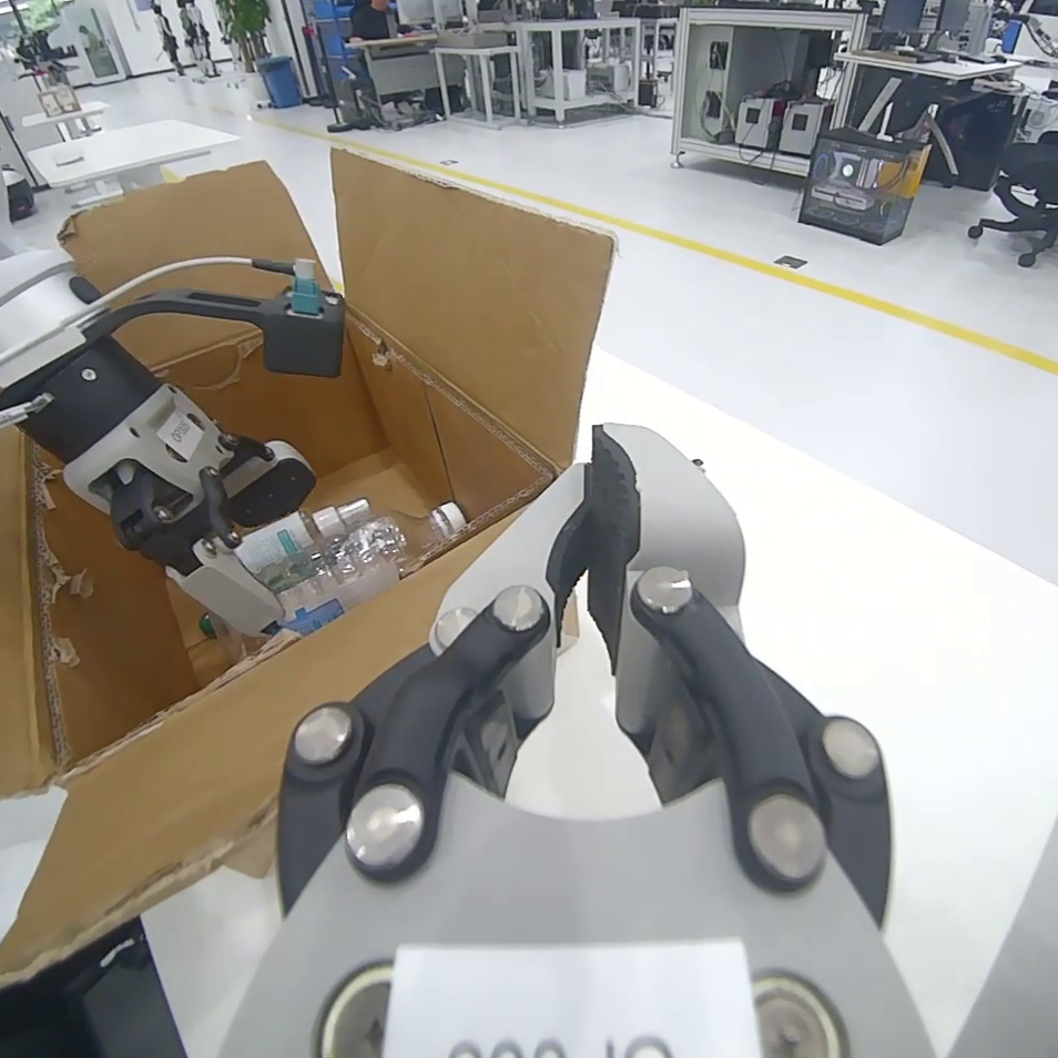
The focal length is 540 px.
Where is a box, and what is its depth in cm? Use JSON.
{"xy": [862, 184], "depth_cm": 237.1}
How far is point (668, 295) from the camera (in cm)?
209.6
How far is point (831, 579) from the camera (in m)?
0.415
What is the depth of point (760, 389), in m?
1.624
